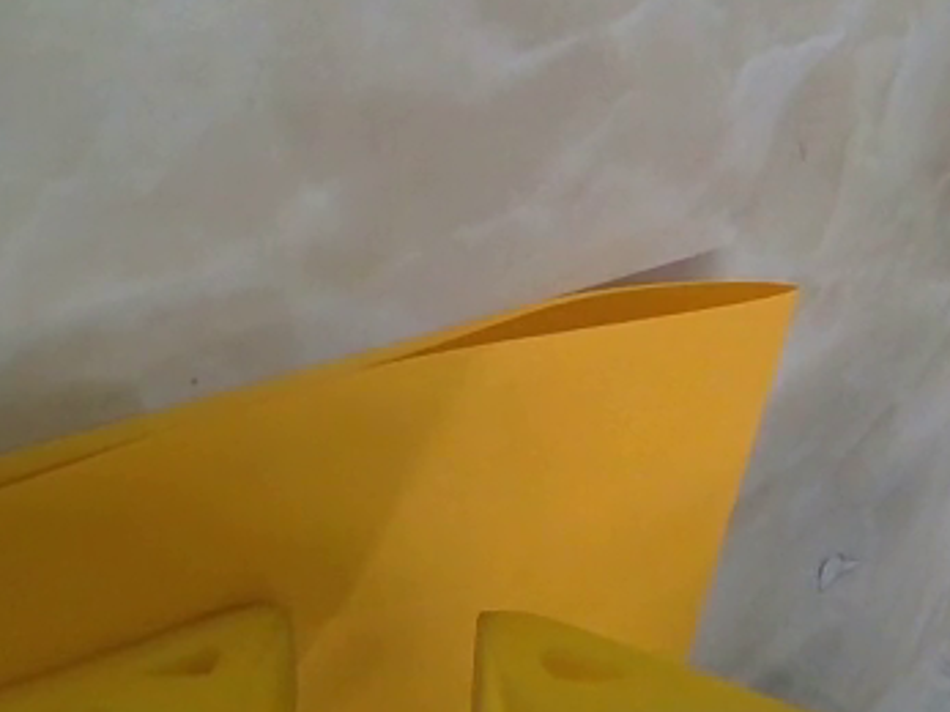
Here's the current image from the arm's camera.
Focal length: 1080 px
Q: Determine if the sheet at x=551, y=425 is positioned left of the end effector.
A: no
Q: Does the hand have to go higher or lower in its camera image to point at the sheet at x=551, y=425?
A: up
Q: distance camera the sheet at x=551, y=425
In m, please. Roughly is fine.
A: 0.11
